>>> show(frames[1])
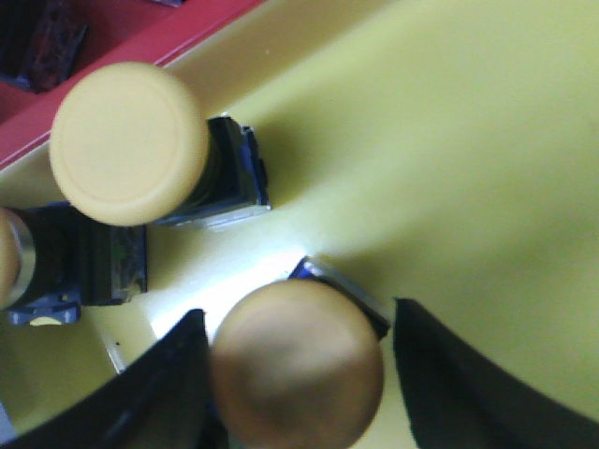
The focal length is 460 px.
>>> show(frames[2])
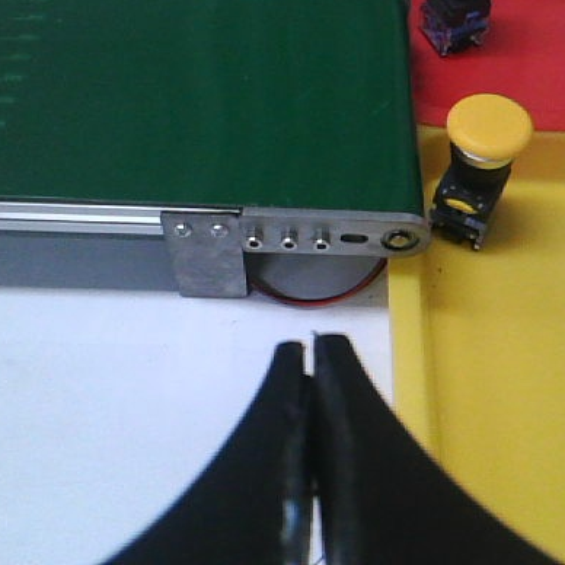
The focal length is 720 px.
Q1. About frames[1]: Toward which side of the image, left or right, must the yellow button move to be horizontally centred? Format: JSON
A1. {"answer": "right"}

